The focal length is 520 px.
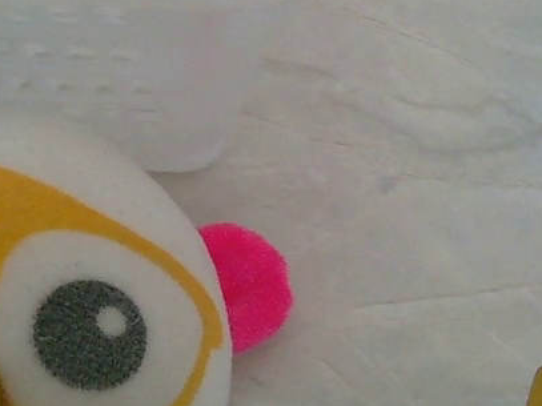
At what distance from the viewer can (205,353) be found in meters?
0.105

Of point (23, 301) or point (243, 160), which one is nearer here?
point (23, 301)

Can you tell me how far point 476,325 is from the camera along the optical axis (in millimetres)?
167

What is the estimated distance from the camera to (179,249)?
0.342 ft

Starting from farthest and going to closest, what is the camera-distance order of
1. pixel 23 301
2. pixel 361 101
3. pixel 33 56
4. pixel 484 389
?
pixel 361 101
pixel 484 389
pixel 33 56
pixel 23 301

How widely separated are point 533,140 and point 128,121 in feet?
0.532

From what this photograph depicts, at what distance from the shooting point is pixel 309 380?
15.5 centimetres

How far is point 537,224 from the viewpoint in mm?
191

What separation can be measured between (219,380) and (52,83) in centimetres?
8.6

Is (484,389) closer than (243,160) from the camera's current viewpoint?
Yes

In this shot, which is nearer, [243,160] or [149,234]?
[149,234]

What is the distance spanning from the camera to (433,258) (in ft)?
0.593

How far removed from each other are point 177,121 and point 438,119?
4.61 inches

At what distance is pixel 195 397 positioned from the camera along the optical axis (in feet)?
0.343

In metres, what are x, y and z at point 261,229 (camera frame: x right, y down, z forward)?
(-0.003, 0.009, 0.184)

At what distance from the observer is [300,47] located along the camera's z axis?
242 millimetres

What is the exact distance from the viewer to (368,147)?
0.686 feet

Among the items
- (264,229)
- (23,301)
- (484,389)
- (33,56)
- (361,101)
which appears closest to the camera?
(23,301)

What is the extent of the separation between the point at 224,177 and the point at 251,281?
0.061 m

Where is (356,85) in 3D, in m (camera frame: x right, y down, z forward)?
(0.037, -0.051, 0.229)

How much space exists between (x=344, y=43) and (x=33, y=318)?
197mm

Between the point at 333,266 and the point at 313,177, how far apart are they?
38mm

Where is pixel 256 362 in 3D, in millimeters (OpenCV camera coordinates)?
(-4, 48, 157)
